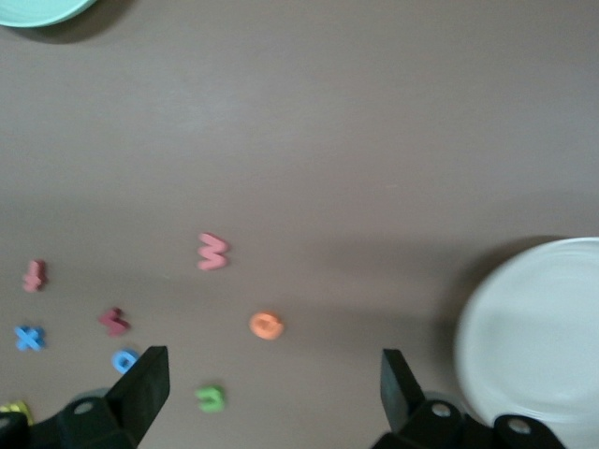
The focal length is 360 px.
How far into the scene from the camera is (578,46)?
0.296 m

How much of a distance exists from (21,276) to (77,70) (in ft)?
0.714

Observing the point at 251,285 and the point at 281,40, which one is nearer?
the point at 281,40

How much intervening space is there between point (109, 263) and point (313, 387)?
239mm

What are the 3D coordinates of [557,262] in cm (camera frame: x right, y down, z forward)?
(22.3, 3.2, 31.4)

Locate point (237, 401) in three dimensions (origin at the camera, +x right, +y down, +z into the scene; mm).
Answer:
(-67, 182, 372)

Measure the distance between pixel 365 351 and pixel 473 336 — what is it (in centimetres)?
9.9

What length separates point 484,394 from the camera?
13.23 inches

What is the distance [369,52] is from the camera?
312 millimetres

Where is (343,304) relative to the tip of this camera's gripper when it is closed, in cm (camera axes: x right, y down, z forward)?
(5.1, 1.5, 18.2)

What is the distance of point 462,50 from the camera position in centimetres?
30.4

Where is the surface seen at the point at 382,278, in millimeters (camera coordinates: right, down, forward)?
(75, 49, 339)

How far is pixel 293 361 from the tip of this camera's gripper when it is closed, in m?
0.210

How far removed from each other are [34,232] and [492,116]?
45.2 centimetres

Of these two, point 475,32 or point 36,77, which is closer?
point 475,32

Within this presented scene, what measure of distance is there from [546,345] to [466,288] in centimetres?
9.0

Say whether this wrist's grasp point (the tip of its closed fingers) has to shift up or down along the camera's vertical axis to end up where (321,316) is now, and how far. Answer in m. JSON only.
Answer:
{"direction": "down", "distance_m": 0.028}

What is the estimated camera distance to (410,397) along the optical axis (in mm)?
114

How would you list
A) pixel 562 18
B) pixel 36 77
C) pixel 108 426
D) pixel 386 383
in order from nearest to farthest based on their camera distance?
pixel 108 426 → pixel 386 383 → pixel 562 18 → pixel 36 77

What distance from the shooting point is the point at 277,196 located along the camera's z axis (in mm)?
337

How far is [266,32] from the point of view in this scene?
317mm

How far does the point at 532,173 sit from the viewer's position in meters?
0.313

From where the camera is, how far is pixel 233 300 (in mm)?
356

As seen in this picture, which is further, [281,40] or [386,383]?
[281,40]

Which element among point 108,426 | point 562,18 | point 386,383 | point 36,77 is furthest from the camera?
point 36,77

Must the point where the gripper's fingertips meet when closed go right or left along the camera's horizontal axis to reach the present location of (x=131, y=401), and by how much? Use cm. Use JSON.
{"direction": "left", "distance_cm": 4.5}

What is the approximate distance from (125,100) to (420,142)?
0.274 metres
